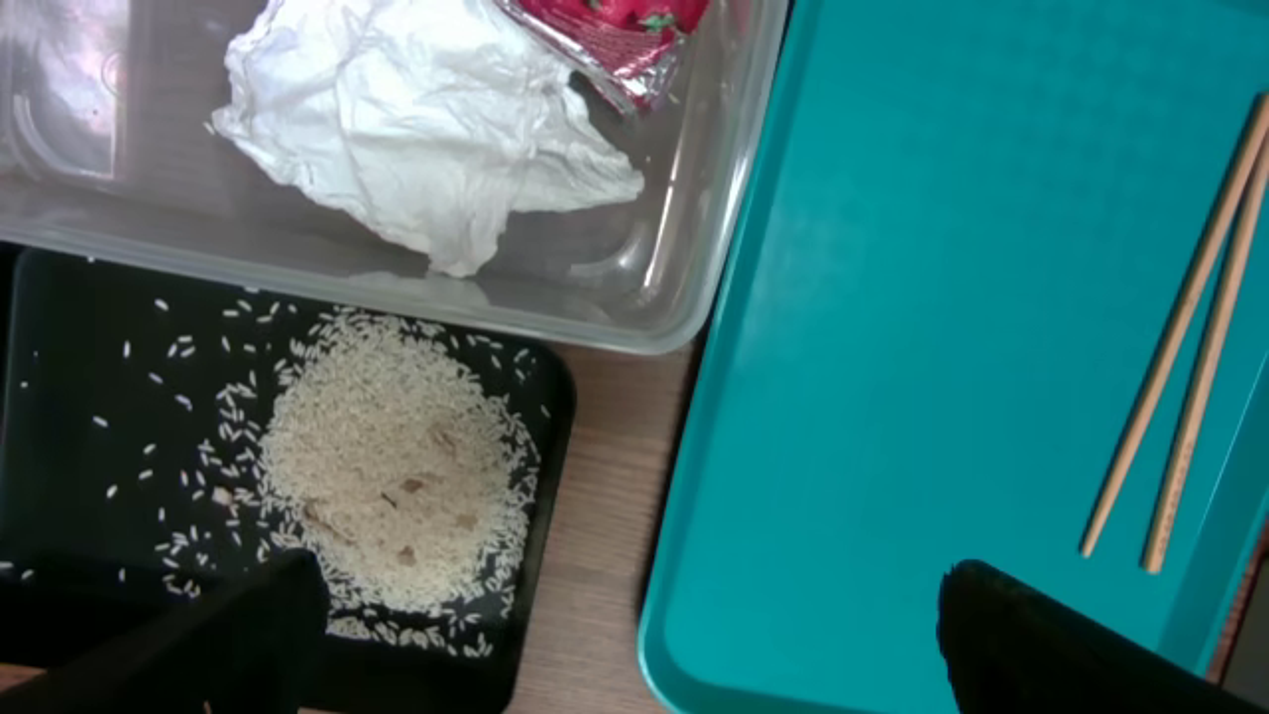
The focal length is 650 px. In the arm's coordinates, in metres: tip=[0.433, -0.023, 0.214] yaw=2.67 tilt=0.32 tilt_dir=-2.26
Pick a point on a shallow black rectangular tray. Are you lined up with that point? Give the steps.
Shallow black rectangular tray: pixel (82, 357)
Going straight down, the gripper lands at: (601, 365)
Error right in the image ≈ -0.240 m
Error up in the image ≈ 0.004 m
Image right, in the arm's axes = (cos(yaw), sin(yaw)) = (cos(2.67), sin(2.67)) = (-0.891, 0.454)
Image up, in the arm's axes = (-sin(yaw), cos(yaw)) = (-0.454, -0.891)
Move = error right * image right + error up * image up = -0.240 * (-0.891, 0.454) + 0.004 * (-0.454, -0.891) = (0.212, -0.113) m
Target = tip + move = (0.433, -0.023) + (0.212, -0.113) = (0.645, -0.136) m
Distance to move = sqrt(0.212^2 + (-0.113)^2) = 0.240 m
Lined up (within 0.02 m)? 0.240 >= 0.02, so no
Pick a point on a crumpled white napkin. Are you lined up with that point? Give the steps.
Crumpled white napkin: pixel (429, 119)
Going straight down, the gripper lands at: (601, 365)
Error right in the image ≈ -0.069 m
Error up in the image ≈ 0.104 m
Image right, in the arm's axes = (cos(yaw), sin(yaw)) = (cos(2.67), sin(2.67)) = (-0.891, 0.454)
Image up, in the arm's axes = (-sin(yaw), cos(yaw)) = (-0.454, -0.891)
Move = error right * image right + error up * image up = -0.069 * (-0.891, 0.454) + 0.104 * (-0.454, -0.891) = (0.014, -0.124) m
Target = tip + move = (0.433, -0.023) + (0.014, -0.124) = (0.447, -0.147) m
Distance to move = sqrt(0.014^2 + (-0.124)^2) = 0.125 m
Lined up (within 0.02 m)? 0.125 >= 0.02, so no
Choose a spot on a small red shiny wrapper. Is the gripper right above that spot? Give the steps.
Small red shiny wrapper: pixel (603, 30)
Going straight down, the gripper lands at: (601, 365)
Error right in the image ≈ 0.000 m
Error up in the image ≈ 0.140 m
Image right, in the arm's axes = (cos(yaw), sin(yaw)) = (cos(2.67), sin(2.67)) = (-0.891, 0.454)
Image up, in the arm's axes = (-sin(yaw), cos(yaw)) = (-0.454, -0.891)
Move = error right * image right + error up * image up = 0.000 * (-0.891, 0.454) + 0.140 * (-0.454, -0.891) = (-0.064, -0.125) m
Target = tip + move = (0.433, -0.023) + (-0.064, -0.125) = (0.369, -0.148) m
Distance to move = sqrt((-0.064)^2 + (-0.125)^2) = 0.140 m
Lined up (within 0.02 m)? 0.140 >= 0.02, so no
